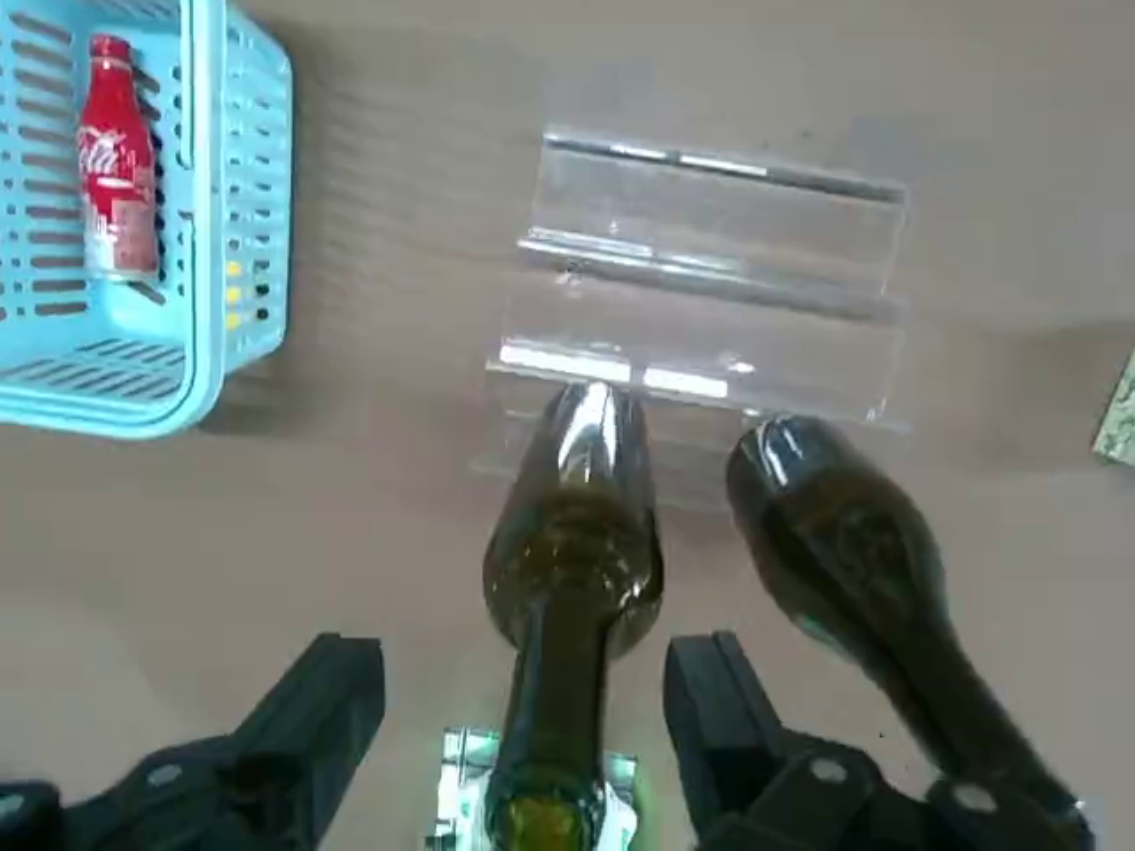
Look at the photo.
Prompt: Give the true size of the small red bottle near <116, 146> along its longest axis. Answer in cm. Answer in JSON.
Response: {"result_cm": 18.4}

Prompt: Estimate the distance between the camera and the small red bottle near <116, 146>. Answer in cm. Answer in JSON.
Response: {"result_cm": 53.1}

